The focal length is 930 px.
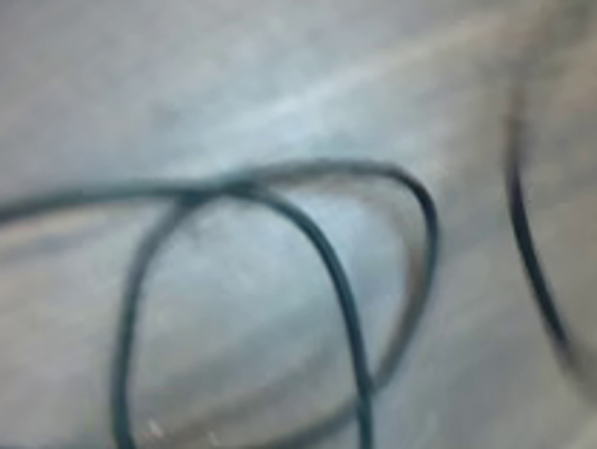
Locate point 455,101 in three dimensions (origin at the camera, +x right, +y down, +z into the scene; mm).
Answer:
(62, -48, 364)

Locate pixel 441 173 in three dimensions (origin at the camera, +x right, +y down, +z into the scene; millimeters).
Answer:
(55, -20, 360)

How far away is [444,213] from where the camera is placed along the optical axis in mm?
358

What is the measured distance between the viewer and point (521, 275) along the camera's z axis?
355 millimetres

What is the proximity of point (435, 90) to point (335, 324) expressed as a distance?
0.324 ft

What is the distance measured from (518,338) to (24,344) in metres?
0.17

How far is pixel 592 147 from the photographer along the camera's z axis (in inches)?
14.30

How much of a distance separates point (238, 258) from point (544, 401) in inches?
5.00

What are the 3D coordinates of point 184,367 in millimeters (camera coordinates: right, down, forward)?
(-38, 51, 347)

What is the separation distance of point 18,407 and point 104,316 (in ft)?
0.13

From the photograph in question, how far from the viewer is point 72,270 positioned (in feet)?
1.15

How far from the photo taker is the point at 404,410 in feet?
1.14

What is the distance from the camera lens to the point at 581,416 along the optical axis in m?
0.35

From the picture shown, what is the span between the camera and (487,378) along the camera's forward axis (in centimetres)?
34.9

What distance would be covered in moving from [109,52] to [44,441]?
5.41 inches

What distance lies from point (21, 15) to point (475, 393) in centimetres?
21.1

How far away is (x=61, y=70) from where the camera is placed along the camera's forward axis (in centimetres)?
36.1

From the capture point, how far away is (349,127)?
36.1 centimetres
